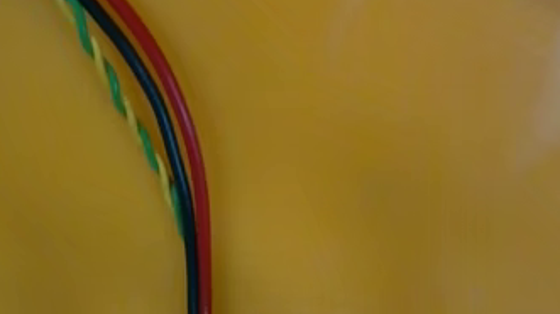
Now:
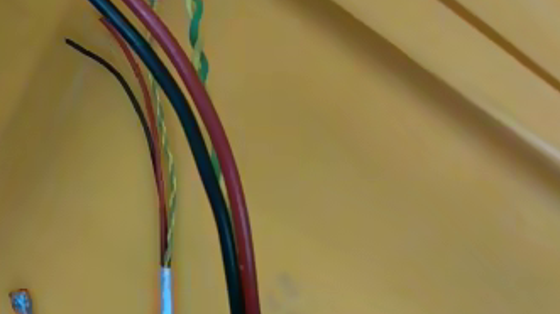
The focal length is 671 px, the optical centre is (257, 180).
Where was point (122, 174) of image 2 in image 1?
out of view
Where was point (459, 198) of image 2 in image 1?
[549, 166]
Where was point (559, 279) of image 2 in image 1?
out of view
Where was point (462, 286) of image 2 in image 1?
out of view
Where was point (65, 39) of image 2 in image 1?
out of view
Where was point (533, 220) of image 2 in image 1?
out of view
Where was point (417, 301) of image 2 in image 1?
out of view
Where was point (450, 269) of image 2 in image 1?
out of view
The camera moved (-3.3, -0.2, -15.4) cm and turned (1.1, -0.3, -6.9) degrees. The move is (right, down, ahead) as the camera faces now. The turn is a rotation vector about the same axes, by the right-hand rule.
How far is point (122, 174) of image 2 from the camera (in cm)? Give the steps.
In image 1: out of view, so can't triangulate
Depth by eye ≈ 25.7 cm
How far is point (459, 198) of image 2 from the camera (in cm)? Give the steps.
In image 1: (549, 166)
Lens distortion: small
Without the rotation = (549, 166) rotated by (-1.1, 0.3, 6.9) degrees = (552, 214)
Shift in x = 552 - 459 = 93 px
Pixels from centre = 552 - 257 = 295 px
Depth = (focal length * move right - pixels from centre * move ahead) / shift = (671 * (-3.3) - 295 * (-15.4)) / 93 = (-2214.3 - (-4543)) / 93 = 2328.7 / 93 = 25.0 cm
